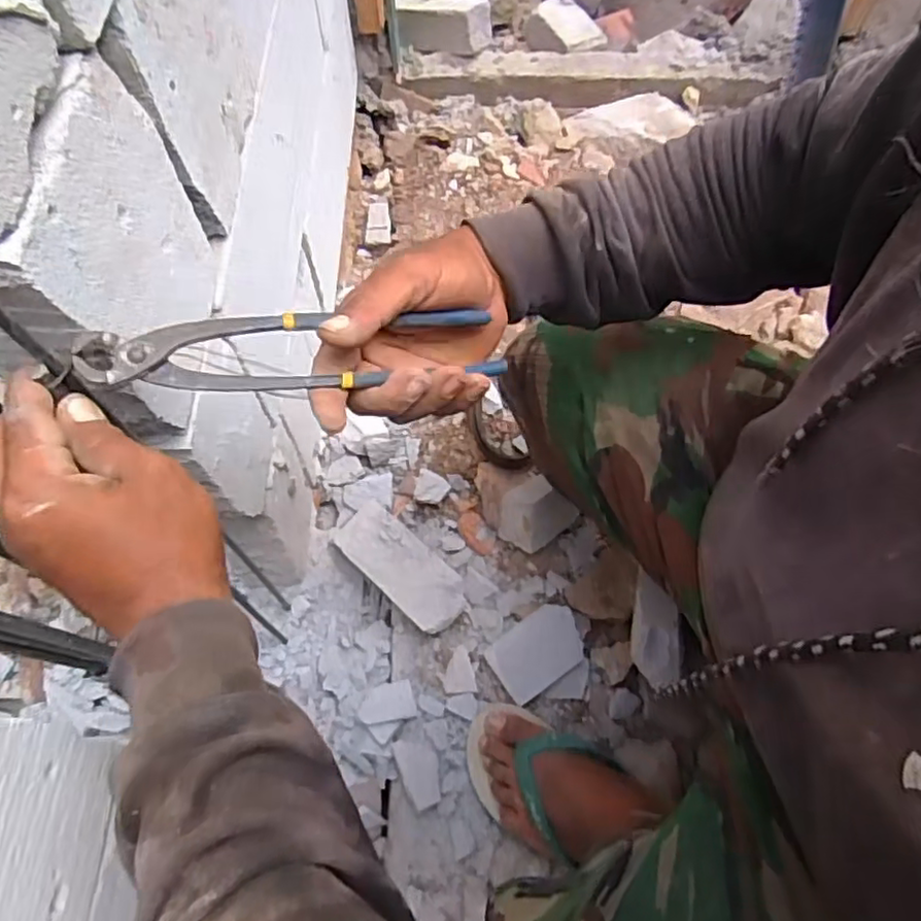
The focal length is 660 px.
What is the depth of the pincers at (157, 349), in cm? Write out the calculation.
Endpoints: (72, 368), (504, 360)
Physical size ≈ 25.0 cm
Size in the image = √((504 - 72)² + (368 - 360)²) = 432 px
Distance from the camera = focal length × physical size / size in the image = 660 × 25.0 / 432 = 38.2 cm
